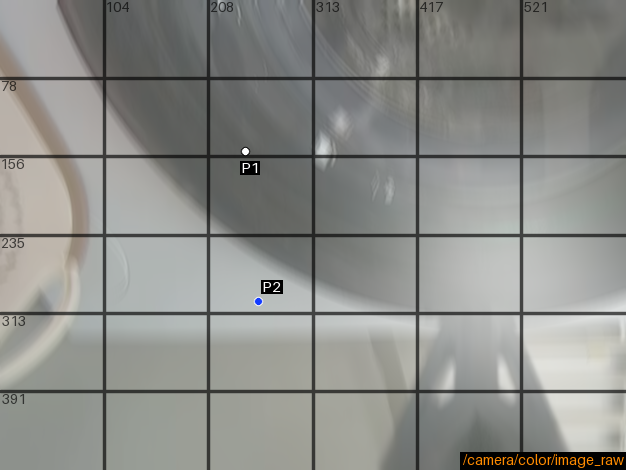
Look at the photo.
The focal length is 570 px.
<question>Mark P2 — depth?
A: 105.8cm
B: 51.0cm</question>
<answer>B</answer>
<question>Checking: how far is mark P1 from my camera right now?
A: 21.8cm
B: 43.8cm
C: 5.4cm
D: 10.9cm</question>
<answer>B</answer>
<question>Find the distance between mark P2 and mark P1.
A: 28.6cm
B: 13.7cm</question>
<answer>B</answer>
